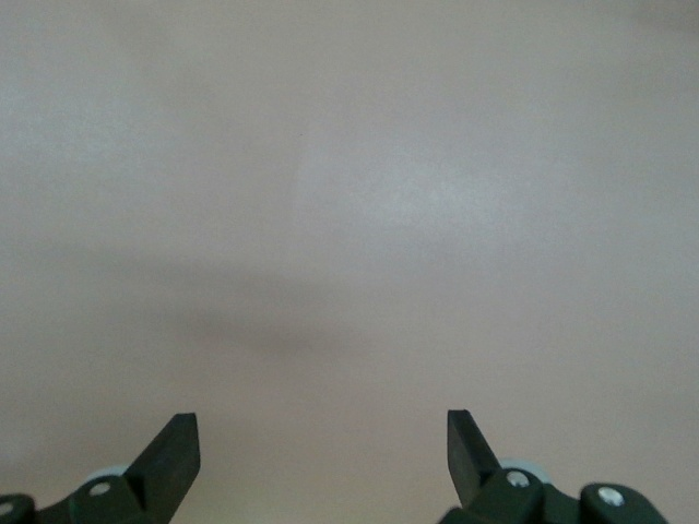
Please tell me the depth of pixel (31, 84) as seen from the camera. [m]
0.616

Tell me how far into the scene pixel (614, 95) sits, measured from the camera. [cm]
59.7

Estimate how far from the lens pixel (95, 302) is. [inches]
25.2

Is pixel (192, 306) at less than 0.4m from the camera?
no

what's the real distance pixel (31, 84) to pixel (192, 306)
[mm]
401

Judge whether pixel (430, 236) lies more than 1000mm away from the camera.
no

